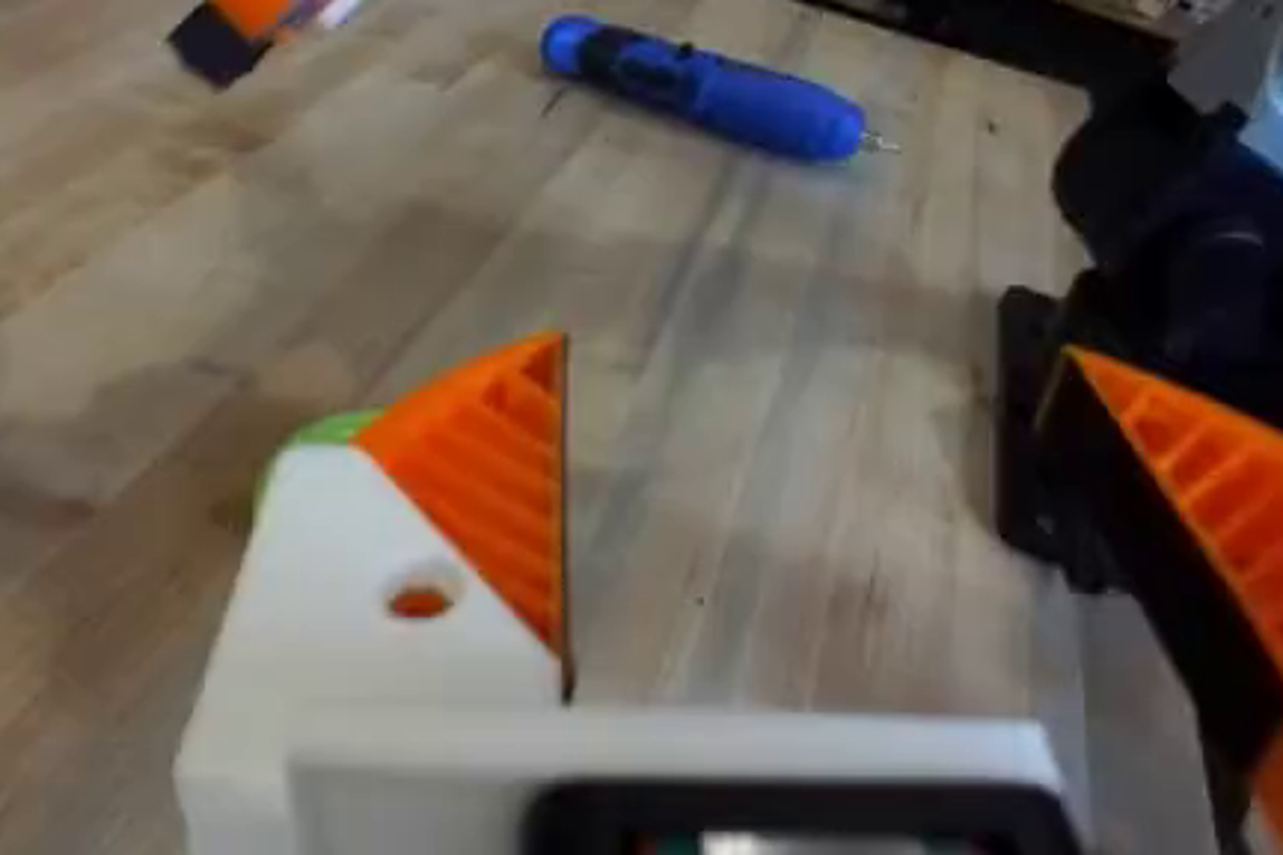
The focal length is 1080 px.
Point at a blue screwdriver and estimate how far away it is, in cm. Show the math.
Position in the image: (711, 84)
Opposite edges: (538, 40), (884, 148)
Size in the image = √((884 − 538)² + (148 − 40)²) = 362 px
Physical size ≈ 23.8 cm
Distance = focal length × physical size ÷ size in the image = 1080 × 23.8 ÷ 362 = 71.0 cm
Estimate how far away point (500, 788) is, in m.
0.088
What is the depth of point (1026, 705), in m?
0.363
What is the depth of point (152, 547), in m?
0.347
